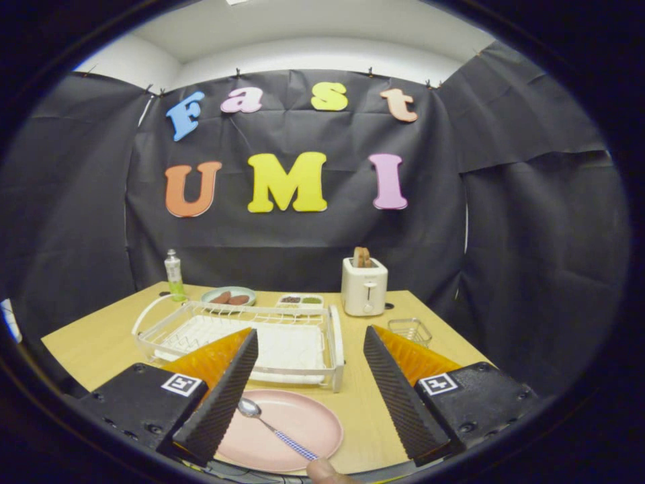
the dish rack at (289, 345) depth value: 16.4 in.
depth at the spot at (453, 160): 36.1 in.
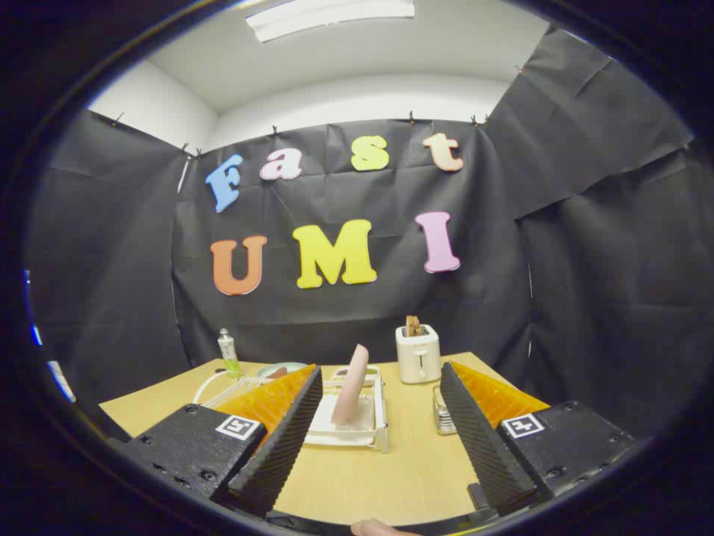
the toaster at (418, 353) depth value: 24.5 in.
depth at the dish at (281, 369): 31.9 in.
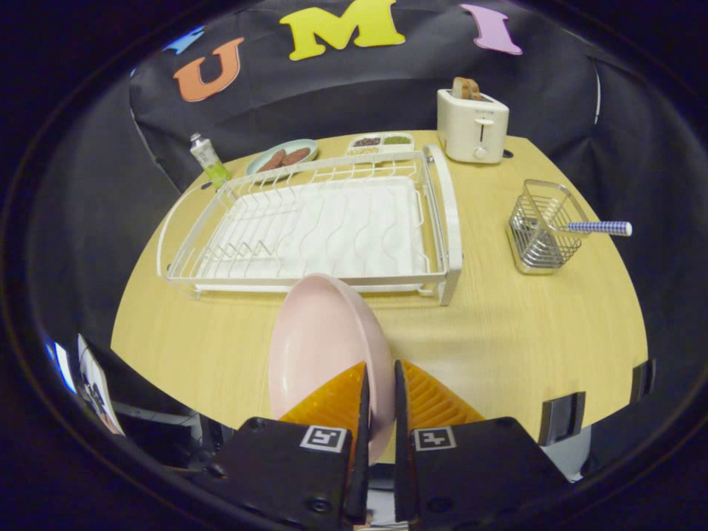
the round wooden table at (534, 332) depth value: 7.8 in.
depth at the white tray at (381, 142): 20.8 in.
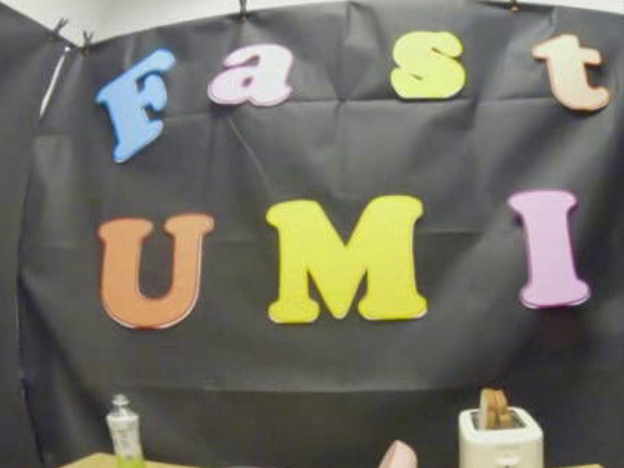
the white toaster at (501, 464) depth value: 22.2 in.
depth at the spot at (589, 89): 41.5 in.
